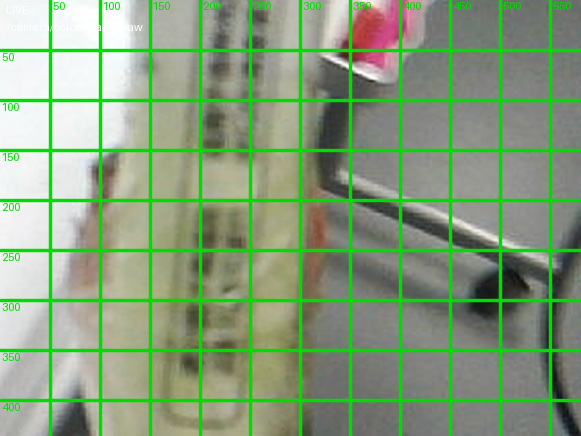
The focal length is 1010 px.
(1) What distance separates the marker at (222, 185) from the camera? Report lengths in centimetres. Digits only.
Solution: 7
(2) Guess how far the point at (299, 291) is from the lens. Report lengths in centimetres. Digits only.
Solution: 8
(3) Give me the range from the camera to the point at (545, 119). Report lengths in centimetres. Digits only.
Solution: 138
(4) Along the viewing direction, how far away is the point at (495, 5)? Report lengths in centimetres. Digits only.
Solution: 147
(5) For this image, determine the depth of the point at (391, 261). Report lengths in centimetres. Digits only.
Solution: 130
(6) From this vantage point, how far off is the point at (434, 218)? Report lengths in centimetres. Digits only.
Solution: 129
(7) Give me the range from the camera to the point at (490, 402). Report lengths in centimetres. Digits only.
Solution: 122
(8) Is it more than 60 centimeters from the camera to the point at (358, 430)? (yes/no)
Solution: yes
